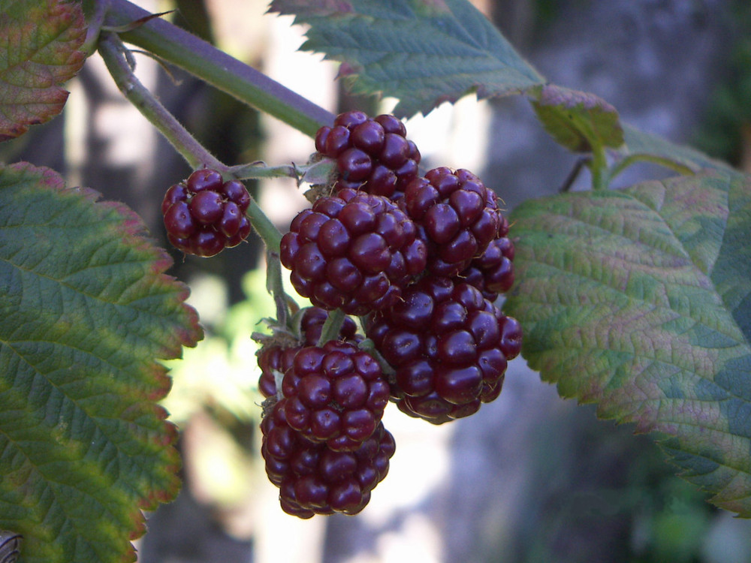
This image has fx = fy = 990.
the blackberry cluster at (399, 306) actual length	52 millimeters
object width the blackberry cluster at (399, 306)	33 millimeters
